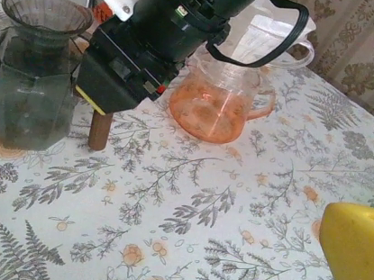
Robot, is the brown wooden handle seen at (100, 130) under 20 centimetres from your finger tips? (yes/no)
No.
